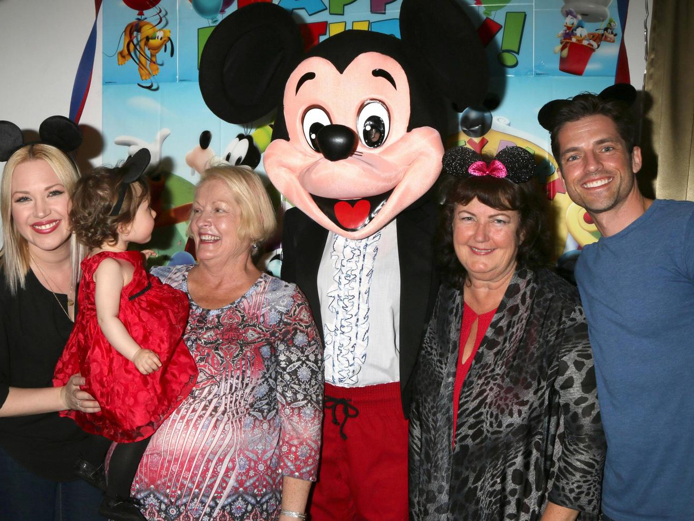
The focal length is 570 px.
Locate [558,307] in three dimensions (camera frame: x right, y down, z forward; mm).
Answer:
(557, 123, 1501)

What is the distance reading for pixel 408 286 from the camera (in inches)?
73.7

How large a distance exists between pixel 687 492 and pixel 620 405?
0.86 ft

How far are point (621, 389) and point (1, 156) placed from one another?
1908mm

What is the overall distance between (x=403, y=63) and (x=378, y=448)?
125 centimetres

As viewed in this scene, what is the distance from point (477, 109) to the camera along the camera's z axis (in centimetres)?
264

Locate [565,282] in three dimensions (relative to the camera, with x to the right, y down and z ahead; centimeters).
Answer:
(61, 6, 161)

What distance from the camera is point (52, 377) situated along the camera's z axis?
1715 mm

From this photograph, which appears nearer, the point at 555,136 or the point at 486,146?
the point at 555,136

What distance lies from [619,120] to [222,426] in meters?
1.34

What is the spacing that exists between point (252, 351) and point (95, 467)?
22.1 inches

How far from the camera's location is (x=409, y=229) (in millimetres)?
1961

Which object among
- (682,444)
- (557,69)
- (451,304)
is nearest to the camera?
(682,444)

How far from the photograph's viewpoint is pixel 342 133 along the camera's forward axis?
5.64 feet

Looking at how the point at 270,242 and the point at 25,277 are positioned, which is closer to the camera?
the point at 25,277

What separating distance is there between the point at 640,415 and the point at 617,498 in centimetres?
24

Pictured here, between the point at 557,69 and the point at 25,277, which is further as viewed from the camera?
the point at 557,69

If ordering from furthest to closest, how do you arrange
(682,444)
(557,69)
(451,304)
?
(557,69) → (451,304) → (682,444)

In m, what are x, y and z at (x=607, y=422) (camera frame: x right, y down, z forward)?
(0.67, 0.41, 1.46)

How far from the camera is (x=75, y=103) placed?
3057mm

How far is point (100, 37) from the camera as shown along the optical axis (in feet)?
9.86

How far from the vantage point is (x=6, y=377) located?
171 centimetres

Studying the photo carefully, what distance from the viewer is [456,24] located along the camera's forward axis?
1.78 meters
